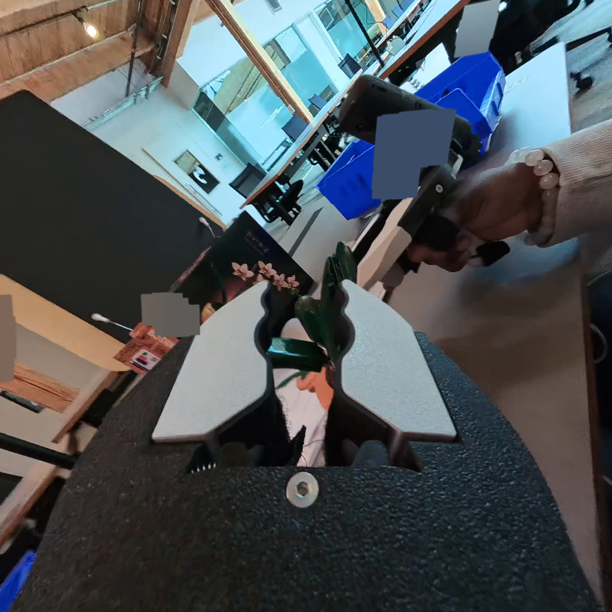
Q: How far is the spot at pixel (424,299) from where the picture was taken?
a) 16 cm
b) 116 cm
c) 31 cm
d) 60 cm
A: c
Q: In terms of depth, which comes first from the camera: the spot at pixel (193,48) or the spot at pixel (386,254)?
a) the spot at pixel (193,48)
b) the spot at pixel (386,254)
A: b
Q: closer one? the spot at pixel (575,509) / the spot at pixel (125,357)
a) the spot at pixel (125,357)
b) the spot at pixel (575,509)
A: b
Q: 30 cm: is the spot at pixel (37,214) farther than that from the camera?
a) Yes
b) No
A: a
